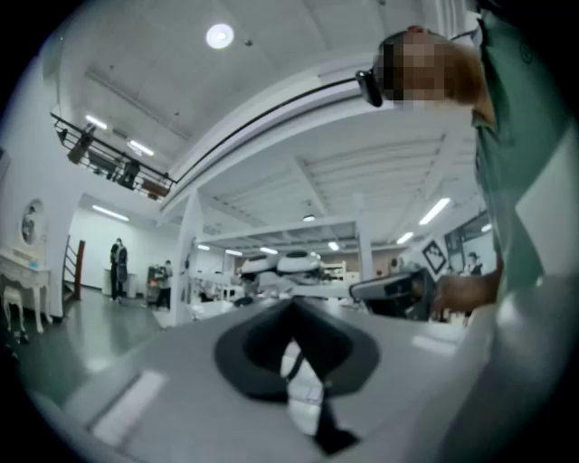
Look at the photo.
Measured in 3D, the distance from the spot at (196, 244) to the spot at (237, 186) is 116 cm.
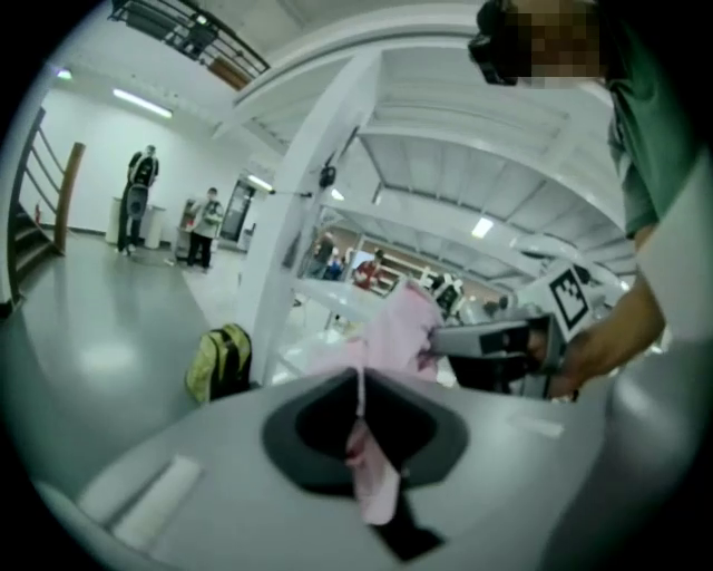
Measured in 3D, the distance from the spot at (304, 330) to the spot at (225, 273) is 221 cm.
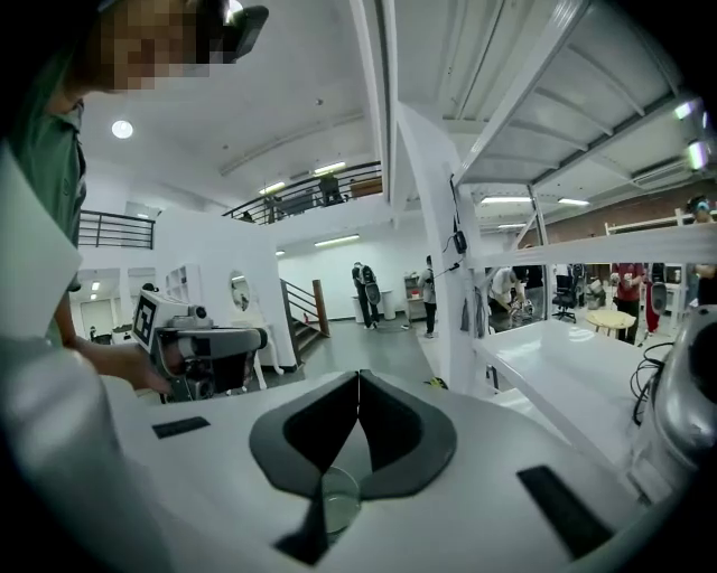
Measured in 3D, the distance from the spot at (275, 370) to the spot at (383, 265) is 353 cm.
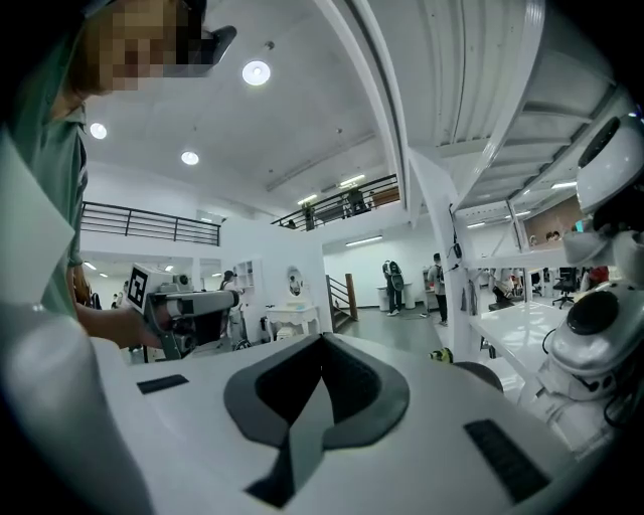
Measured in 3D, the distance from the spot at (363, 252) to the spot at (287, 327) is 354 cm.
